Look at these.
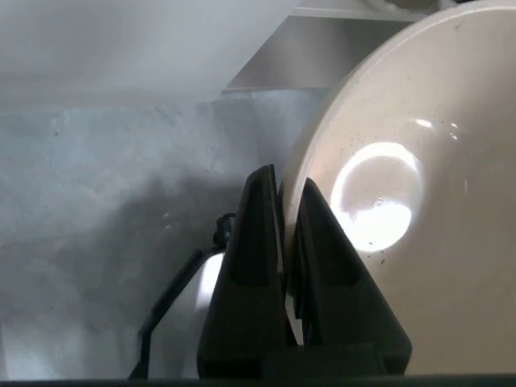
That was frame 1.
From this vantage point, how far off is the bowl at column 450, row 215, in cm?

17.7 centimeters

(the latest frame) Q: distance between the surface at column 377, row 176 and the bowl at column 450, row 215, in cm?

4.3 centimeters

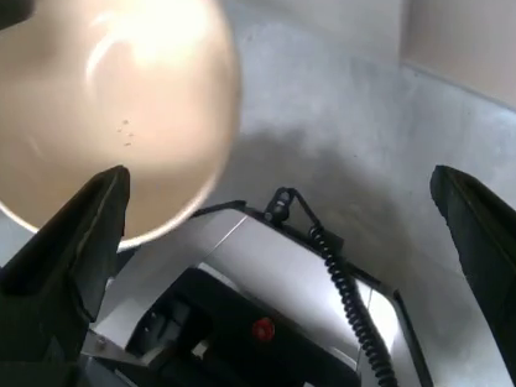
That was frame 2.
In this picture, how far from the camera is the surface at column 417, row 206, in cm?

66.2 centimeters

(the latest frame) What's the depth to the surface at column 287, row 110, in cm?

71.1 centimeters

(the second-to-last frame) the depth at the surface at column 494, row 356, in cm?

15.0 centimeters

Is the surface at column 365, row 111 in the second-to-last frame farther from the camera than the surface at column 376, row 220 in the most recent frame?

No

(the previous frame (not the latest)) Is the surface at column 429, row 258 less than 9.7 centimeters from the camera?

No

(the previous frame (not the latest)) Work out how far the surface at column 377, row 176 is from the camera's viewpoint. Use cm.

17.3 centimeters

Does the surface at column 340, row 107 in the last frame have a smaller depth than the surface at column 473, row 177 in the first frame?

No

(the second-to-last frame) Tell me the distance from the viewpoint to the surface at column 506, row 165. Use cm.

16.4 centimeters

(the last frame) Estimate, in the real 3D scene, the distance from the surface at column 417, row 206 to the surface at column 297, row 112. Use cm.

25.6 centimeters

